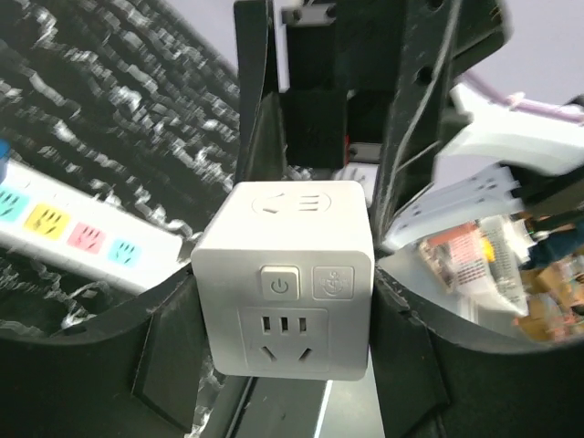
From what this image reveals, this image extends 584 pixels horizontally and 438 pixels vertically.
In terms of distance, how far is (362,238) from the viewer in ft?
0.370

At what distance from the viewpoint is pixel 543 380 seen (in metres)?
0.047

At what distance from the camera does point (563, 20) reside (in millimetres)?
617

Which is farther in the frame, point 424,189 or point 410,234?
point 410,234

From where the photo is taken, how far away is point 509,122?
33.6 centimetres

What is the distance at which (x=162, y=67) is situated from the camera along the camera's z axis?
2.022 feet

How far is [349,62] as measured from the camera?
194 mm

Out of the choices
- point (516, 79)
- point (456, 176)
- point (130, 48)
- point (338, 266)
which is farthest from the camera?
point (456, 176)

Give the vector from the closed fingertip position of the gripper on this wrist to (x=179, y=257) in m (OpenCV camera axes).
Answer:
(-0.155, 0.029, 0.341)

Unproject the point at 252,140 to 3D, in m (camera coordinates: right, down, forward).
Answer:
(-0.021, -0.041, 0.181)

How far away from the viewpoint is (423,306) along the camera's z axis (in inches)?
3.73

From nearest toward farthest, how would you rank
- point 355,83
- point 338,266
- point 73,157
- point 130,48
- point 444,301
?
point 338,266 → point 355,83 → point 73,157 → point 130,48 → point 444,301

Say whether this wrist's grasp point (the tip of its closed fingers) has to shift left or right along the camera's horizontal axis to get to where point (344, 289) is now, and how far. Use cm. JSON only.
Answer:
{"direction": "right", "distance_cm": 1.8}

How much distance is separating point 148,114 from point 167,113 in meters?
0.034

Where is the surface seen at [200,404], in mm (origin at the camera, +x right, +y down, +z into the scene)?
(-114, 223, 431)

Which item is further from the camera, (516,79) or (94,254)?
(516,79)

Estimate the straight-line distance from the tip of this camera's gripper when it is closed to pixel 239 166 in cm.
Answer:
6.1

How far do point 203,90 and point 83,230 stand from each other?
1.219 feet

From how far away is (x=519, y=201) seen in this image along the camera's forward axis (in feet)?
1.453

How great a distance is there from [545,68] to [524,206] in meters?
0.408

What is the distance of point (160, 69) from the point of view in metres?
0.611

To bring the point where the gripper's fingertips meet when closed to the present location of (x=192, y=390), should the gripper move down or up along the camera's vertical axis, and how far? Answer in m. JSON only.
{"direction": "down", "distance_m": 0.036}

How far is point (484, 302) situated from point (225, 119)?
2.728 feet

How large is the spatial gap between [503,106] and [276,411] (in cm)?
46.1

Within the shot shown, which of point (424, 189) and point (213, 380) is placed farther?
point (213, 380)

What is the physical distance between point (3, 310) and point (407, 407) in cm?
40.8

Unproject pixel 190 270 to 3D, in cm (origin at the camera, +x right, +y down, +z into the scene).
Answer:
(-3.6, 1.7, 12.3)
